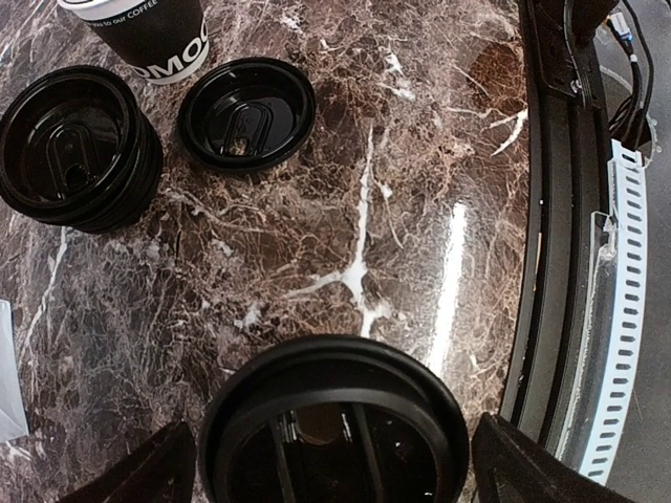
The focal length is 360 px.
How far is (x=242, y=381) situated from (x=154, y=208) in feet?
0.565

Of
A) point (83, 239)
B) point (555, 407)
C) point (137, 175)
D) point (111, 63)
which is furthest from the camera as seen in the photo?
point (111, 63)

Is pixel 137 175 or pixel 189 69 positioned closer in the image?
pixel 137 175

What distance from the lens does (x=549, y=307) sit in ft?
0.696

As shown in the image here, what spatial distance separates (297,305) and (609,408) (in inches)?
9.82

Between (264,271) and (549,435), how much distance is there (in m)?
0.229

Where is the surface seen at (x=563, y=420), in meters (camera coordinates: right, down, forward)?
(0.169, 0.119, 0.198)

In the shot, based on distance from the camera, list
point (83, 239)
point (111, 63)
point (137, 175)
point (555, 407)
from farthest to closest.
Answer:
1. point (111, 63)
2. point (83, 239)
3. point (555, 407)
4. point (137, 175)

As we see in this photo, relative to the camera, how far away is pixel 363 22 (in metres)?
0.246

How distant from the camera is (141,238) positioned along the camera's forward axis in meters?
0.222

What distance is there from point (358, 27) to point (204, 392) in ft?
0.941

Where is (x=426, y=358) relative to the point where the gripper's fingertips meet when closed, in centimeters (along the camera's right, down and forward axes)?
(5.9, 1.1, 11.6)

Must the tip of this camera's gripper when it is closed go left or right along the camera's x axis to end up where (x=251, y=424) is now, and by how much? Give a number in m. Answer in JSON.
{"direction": "left", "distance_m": 0.022}

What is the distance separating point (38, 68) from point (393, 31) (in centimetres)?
34.6

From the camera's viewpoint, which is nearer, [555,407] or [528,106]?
[555,407]

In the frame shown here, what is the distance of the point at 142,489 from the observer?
6.0 cm

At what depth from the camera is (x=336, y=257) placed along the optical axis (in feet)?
0.718

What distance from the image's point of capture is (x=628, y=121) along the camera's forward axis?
232 millimetres

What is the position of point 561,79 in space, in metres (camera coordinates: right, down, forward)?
(0.194, -0.144, 0.229)

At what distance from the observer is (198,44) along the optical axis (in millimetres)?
219

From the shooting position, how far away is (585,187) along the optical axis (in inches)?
8.81

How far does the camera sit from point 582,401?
7.83 inches

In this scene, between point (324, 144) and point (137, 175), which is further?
point (324, 144)

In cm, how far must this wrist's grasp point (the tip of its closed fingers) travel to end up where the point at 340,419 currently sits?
0.8

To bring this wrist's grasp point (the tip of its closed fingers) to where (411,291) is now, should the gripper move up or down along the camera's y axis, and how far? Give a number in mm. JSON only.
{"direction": "up", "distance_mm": 30}

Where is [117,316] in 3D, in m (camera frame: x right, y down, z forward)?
(-0.142, 0.044, 0.214)
